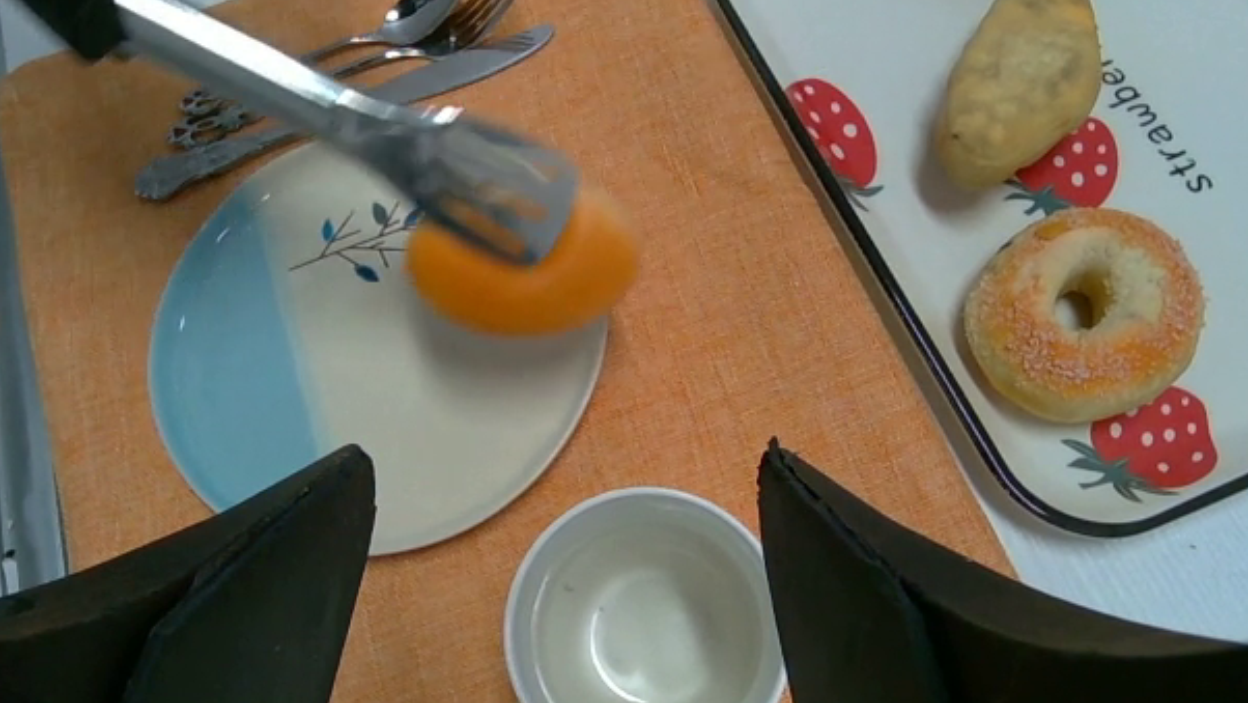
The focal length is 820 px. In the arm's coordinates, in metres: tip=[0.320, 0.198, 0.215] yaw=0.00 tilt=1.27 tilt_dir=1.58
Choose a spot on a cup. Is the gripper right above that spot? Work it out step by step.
Cup: at (647, 635)
Spot straight below the gripper: (596, 561)
Gap right in the image ≈ 0.016 m
Gap up in the image ≈ -0.020 m
Image right, in the arm's axes = (cos(yaw), sin(yaw)) = (cos(0.00), sin(0.00)) = (1.000, 0.000)
Image up, in the arm's axes = (-sin(yaw), cos(yaw)) = (0.000, 1.000)
Move = gap right × image right + gap up × image up = 0.016 × (1.000, 0.000) + (-0.020) × (0.000, 1.000) = (0.016, -0.020) m
New position = tip + move = (0.320, 0.198) + (0.016, -0.020) = (0.336, 0.178) m
Length of the move = √(0.016² + (-0.020)²) = 0.026 m
Lined up (within 0.02 m)? 0.026 ≥ 0.02, so no
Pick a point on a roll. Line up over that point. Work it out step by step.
Roll: at (527, 299)
Spot straight below the gripper: (596, 561)
Gap right in the image ≈ -0.026 m
Gap up in the image ≈ 0.095 m
Image right, in the arm's axes = (cos(yaw), sin(yaw)) = (cos(0.00), sin(0.00)) = (1.000, 0.000)
Image up, in the arm's axes = (-sin(yaw), cos(yaw)) = (0.000, 1.000)
Move = gap right × image right + gap up × image up = -0.026 × (1.000, 0.000) + 0.095 × (0.000, 1.000) = (-0.026, 0.095) m
New position = tip + move = (0.320, 0.198) + (-0.026, 0.095) = (0.294, 0.293) m
Length of the move = √((-0.026)² + 0.095²) = 0.098 m
Already lined up (within 0.02 m)? 0.098 ≥ 0.02, so no
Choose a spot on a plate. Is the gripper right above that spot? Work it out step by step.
Plate: at (289, 366)
Spot straight below the gripper: (596, 561)
Gap right in the image ≈ -0.143 m
Gap up in the image ≈ 0.100 m
Image right, in the arm's axes = (cos(yaw), sin(yaw)) = (cos(0.00), sin(0.00)) = (1.000, 0.000)
Image up, in the arm's axes = (-sin(yaw), cos(yaw)) = (0.000, 1.000)
Move = gap right × image right + gap up × image up = -0.143 × (1.000, 0.000) + 0.100 × (0.000, 1.000) = (-0.143, 0.100) m
New position = tip + move = (0.320, 0.198) + (-0.143, 0.100) = (0.177, 0.298) m
Length of the move = √((-0.143)² + 0.100²) = 0.174 m
Lined up (within 0.02 m)? 0.174 ≥ 0.02, so no
